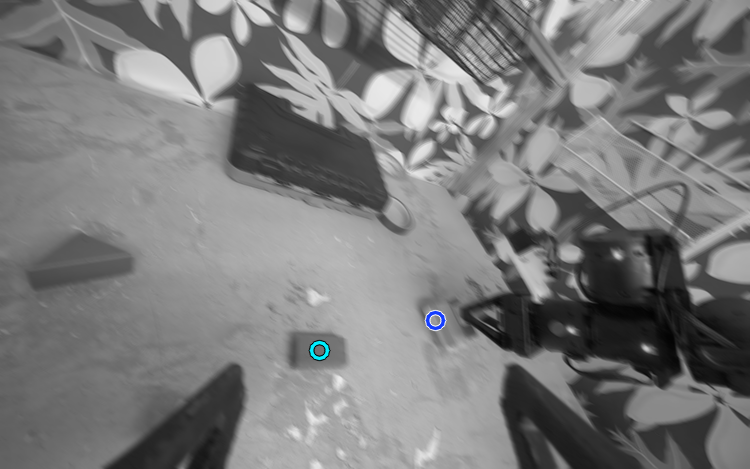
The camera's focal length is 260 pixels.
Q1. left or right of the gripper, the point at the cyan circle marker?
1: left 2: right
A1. 1

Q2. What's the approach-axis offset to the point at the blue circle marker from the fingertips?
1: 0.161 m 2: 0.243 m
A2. 2

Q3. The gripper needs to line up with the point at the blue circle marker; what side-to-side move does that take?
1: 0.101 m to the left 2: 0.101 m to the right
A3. 2

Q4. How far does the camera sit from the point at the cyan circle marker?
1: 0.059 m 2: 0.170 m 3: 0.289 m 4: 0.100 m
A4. 3

